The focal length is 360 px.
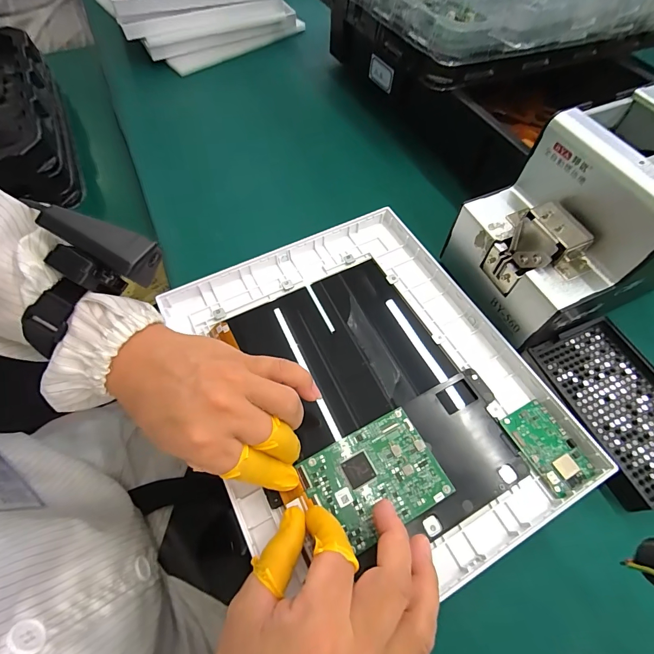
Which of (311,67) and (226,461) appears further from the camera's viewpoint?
(311,67)

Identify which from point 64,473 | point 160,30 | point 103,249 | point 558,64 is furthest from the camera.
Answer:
point 160,30

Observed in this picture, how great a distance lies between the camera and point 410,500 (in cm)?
25.4

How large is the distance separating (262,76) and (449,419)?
25.52 inches

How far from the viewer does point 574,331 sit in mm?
325

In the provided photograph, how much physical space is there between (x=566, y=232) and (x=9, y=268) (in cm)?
38.2

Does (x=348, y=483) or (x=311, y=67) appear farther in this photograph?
(x=311, y=67)

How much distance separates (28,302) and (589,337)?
0.44 metres

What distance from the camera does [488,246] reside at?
30.9cm

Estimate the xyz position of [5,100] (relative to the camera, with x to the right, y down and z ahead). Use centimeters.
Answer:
(-41.3, -29.1, 46.6)

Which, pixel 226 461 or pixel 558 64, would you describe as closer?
pixel 226 461

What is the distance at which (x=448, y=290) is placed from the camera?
0.35 meters

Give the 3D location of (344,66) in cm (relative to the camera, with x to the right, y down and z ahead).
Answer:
(2.8, -41.5, 57.7)

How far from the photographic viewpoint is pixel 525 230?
289 millimetres

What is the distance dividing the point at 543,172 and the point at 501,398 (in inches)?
7.55

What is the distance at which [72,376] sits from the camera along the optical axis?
224mm

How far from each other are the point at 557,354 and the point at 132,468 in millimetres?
469

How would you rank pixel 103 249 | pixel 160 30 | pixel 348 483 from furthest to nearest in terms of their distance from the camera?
1. pixel 160 30
2. pixel 348 483
3. pixel 103 249

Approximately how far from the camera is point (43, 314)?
0.23 metres

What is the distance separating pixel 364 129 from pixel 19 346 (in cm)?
55.0

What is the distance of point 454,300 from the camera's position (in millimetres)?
346

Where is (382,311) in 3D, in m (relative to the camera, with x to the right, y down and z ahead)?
(0.174, -0.050, 1.133)

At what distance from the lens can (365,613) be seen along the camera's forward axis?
0.605ft
